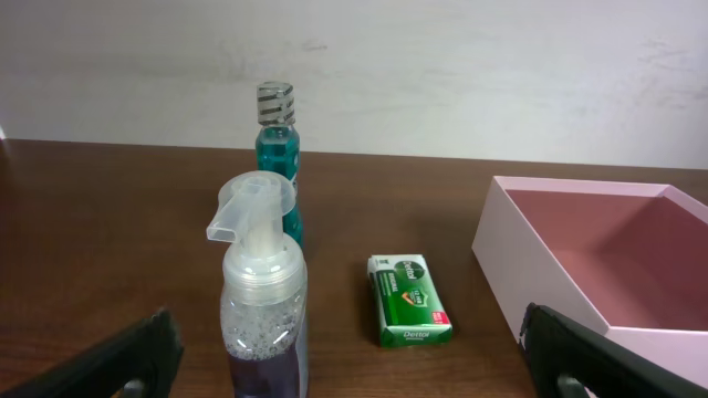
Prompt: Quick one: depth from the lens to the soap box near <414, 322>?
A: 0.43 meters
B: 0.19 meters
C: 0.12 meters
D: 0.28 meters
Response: D: 0.28 meters

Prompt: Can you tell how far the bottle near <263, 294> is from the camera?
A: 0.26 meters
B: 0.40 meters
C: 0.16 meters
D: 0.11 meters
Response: C: 0.16 meters

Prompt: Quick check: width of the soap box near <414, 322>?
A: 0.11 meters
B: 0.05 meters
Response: B: 0.05 meters

